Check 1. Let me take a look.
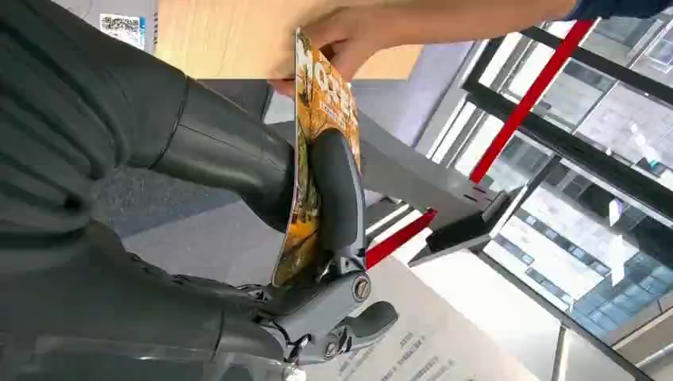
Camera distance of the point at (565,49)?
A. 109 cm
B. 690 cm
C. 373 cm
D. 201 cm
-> A.
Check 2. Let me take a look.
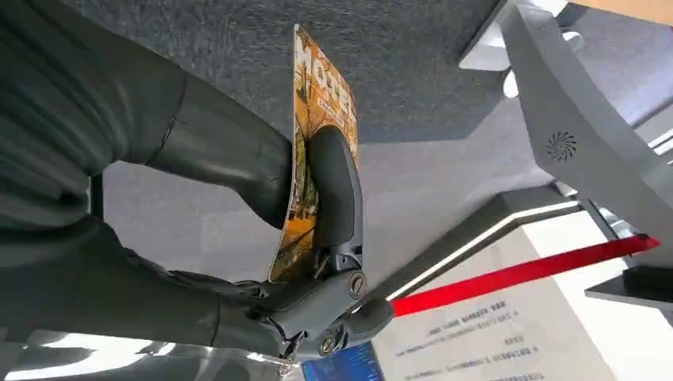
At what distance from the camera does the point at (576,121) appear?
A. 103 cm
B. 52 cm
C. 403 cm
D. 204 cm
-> A.
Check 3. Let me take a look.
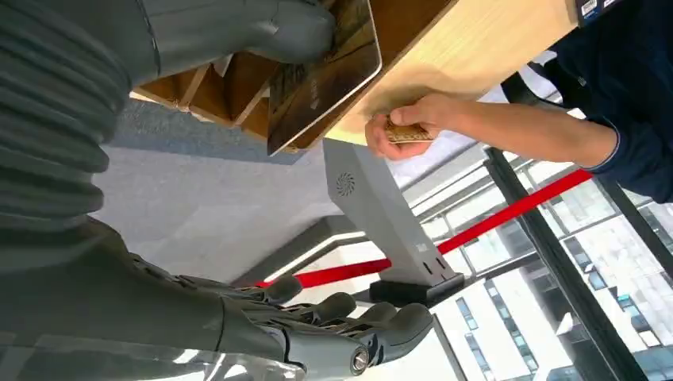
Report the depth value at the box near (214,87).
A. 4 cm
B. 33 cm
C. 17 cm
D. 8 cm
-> C.
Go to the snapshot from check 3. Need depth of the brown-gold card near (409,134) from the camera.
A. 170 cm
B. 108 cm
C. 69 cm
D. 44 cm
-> D.
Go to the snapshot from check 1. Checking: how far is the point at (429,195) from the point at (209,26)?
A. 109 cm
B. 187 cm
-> A.
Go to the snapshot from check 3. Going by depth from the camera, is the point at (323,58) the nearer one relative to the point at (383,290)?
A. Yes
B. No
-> A.
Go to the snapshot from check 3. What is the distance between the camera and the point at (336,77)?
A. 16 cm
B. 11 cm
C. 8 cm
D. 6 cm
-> B.
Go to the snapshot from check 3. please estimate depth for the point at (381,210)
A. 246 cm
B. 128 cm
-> B.
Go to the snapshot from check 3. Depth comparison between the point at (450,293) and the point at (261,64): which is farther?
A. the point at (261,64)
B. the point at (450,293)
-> B.
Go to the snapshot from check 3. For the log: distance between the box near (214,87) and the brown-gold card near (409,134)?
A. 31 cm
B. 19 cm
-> A.
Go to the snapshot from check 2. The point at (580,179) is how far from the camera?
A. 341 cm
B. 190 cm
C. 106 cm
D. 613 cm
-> C.
